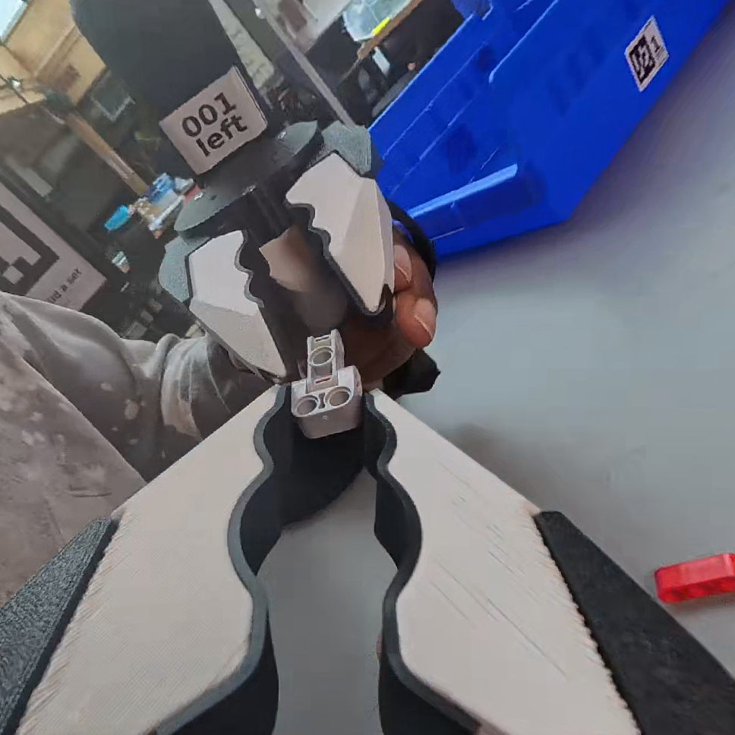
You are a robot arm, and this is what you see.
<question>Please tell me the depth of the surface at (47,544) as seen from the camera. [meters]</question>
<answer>About 0.290 m from the camera.</answer>
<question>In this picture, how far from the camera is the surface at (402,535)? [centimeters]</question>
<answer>9.8 cm, roughly.</answer>
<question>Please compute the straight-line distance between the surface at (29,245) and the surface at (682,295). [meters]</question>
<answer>approx 0.864 m</answer>
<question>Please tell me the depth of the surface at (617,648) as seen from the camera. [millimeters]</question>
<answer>Roughly 72 mm from the viewpoint.</answer>
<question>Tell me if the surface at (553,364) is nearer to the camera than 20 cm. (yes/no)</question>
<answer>no</answer>
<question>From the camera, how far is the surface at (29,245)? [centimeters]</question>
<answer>About 87.4 cm from the camera.</answer>
